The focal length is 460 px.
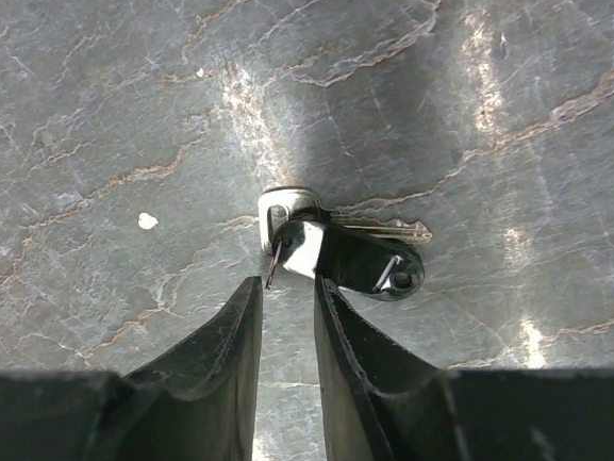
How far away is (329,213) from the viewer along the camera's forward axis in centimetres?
14.3

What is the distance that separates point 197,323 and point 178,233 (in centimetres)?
3.8

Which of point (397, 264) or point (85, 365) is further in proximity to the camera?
point (85, 365)

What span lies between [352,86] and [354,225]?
42 millimetres

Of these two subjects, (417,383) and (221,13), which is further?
(221,13)

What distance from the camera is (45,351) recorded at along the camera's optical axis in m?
0.20

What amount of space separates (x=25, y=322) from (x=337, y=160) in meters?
0.15

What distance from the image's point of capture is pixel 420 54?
119 millimetres

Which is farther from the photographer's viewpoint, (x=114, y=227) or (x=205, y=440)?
(x=114, y=227)

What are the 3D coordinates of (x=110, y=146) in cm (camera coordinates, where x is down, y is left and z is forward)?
(-2.7, 6.3, 14.6)

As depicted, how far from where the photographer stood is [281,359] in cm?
17.3

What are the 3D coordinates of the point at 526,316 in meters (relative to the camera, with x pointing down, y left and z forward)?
(0.028, -0.070, 0.147)

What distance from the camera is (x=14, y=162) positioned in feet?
0.51

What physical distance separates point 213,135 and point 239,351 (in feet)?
0.23

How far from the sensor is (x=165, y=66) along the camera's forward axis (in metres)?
0.13

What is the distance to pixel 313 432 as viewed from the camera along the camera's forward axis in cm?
18.8

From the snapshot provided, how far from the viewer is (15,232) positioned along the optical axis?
0.17 metres

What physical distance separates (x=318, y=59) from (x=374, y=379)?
87 mm

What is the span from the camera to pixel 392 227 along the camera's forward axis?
14.2 cm

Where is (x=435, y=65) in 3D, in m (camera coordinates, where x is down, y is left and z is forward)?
(-0.043, -0.033, 0.120)

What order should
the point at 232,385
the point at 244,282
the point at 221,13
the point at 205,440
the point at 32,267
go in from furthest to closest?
the point at 32,267
the point at 244,282
the point at 221,13
the point at 232,385
the point at 205,440

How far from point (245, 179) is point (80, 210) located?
63 mm

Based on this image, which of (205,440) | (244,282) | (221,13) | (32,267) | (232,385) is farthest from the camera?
(32,267)
